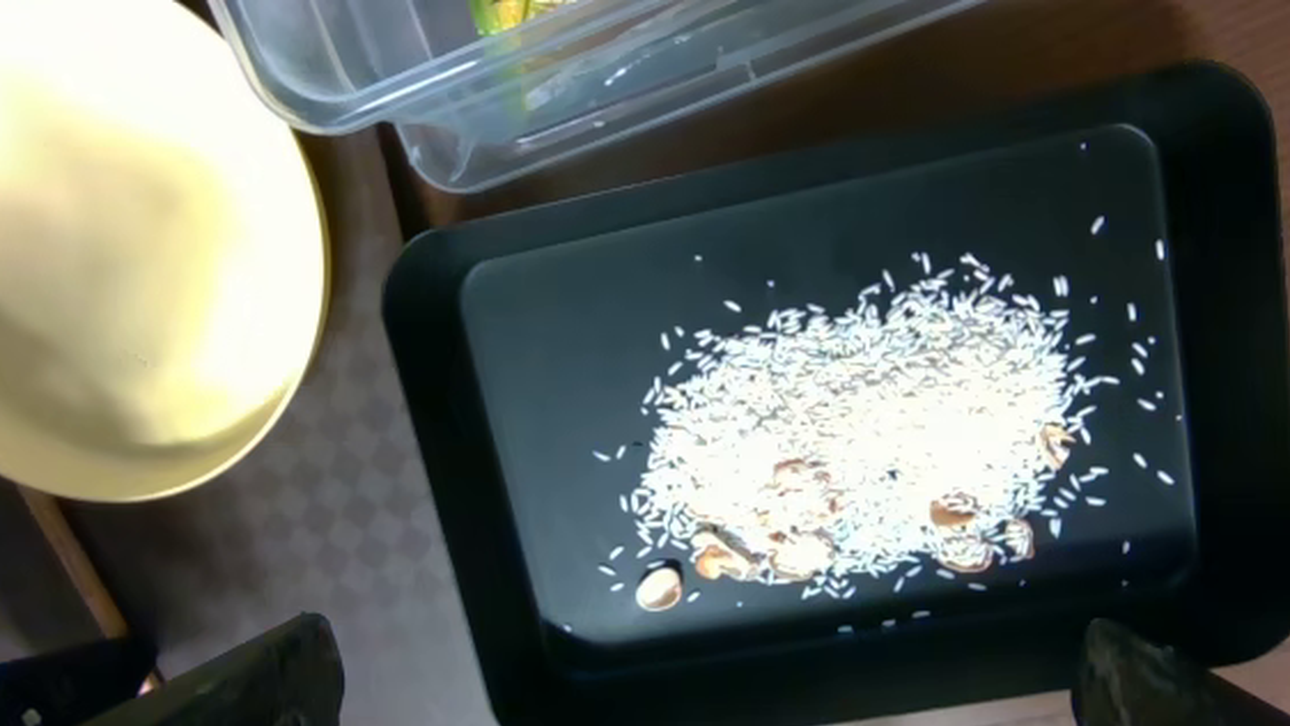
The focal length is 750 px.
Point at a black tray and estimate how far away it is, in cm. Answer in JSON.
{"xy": [533, 299], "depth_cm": 26.9}
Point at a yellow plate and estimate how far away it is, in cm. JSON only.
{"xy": [150, 249], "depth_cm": 27.5}
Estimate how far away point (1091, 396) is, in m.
0.26
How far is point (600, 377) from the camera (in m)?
0.27
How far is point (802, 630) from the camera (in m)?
0.28
